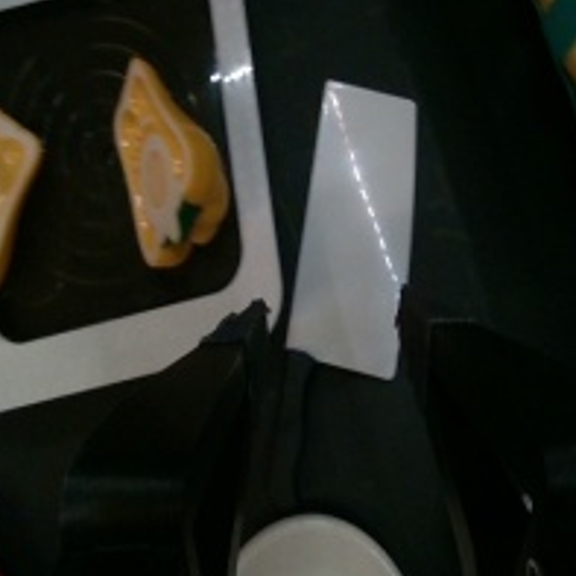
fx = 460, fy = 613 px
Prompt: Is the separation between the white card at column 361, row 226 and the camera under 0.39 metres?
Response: Yes.

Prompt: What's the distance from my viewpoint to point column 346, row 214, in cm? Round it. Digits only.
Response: 21

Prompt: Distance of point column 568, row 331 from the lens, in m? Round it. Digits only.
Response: 0.20

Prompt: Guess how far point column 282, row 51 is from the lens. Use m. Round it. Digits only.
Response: 0.21

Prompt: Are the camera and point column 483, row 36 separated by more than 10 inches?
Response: No.

